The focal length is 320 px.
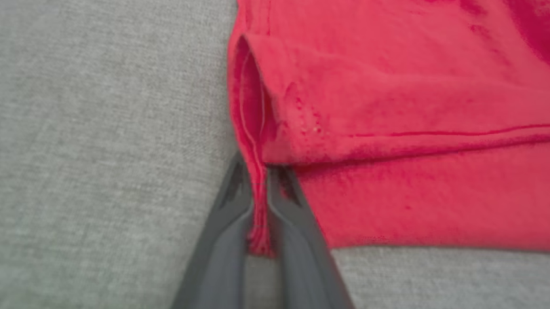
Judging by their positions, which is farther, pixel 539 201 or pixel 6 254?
pixel 539 201

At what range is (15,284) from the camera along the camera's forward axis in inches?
2.71

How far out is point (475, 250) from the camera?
0.10 meters

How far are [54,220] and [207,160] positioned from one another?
0.04 meters

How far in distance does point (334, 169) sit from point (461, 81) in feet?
0.25

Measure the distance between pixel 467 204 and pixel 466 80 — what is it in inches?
2.34

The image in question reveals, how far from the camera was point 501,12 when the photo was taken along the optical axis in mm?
210

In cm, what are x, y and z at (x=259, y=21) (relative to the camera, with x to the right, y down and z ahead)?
(-0.7, -6.2, 14.5)

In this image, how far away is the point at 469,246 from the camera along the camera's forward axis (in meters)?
0.11

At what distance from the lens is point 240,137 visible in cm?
10.2

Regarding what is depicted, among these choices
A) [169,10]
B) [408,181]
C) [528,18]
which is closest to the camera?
[408,181]

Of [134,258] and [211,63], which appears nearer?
[134,258]

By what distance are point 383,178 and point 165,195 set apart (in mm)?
72

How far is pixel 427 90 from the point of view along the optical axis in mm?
129

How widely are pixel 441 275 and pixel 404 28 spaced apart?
0.14 m

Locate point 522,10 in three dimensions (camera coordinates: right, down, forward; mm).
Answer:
(165, -96, 207)

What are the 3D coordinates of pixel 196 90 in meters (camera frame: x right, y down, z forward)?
(-0.028, -0.023, 0.114)

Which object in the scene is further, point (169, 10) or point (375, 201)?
point (169, 10)

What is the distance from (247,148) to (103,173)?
4.1 centimetres

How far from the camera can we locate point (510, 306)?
9.4cm

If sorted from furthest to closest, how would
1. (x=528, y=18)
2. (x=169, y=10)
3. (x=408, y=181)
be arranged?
1. (x=528, y=18)
2. (x=169, y=10)
3. (x=408, y=181)

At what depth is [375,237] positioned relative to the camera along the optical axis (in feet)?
0.32

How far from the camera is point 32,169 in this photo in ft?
0.27
